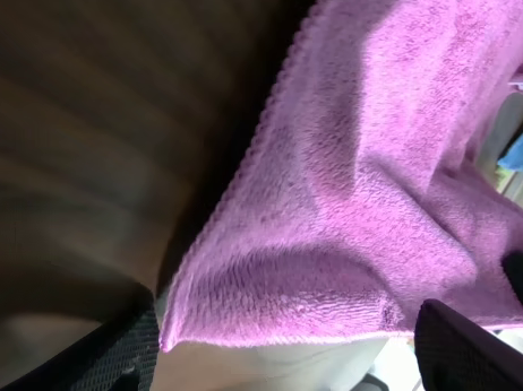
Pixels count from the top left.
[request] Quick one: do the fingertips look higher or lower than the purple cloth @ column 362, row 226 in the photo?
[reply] lower
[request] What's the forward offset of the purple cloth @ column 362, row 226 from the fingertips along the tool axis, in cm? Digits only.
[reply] 5.6
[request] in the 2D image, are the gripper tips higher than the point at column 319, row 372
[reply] yes
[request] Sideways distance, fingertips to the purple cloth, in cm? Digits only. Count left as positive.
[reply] -3.4
